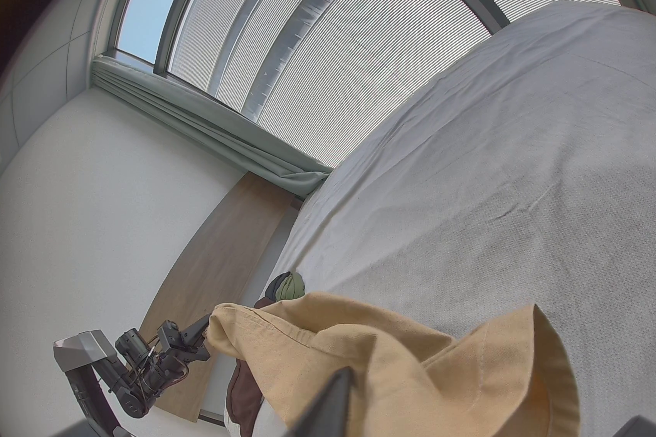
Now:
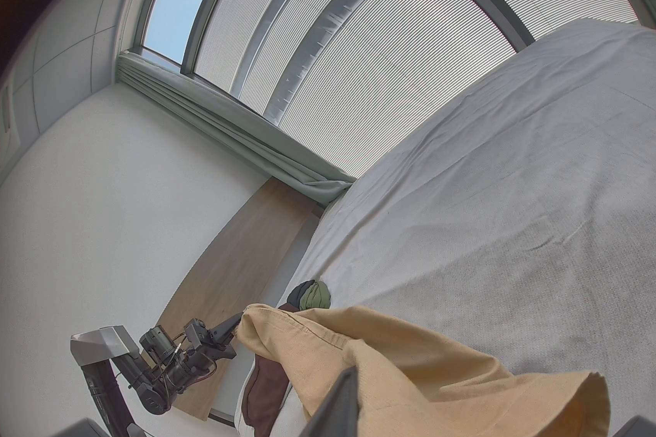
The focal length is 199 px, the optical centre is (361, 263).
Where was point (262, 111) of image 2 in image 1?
[240, 106]
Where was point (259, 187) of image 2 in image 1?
[236, 183]
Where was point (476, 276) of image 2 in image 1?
[437, 253]
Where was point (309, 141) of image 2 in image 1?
[284, 133]
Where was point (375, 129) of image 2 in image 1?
[350, 118]
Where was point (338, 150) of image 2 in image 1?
[314, 141]
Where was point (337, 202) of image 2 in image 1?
[315, 194]
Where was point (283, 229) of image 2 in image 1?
[262, 224]
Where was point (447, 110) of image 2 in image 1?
[420, 94]
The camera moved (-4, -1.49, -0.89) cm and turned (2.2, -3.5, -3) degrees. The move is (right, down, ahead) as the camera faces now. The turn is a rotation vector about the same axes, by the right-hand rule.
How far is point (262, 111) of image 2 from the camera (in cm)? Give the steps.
Match in image 1: (240, 106)
Lens distortion: too large to triangulate
Depth ≈ 104.2 cm
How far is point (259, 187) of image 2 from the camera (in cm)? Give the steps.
Match in image 1: (236, 183)
Lens distortion: too large to triangulate
Depth ≈ 127.5 cm
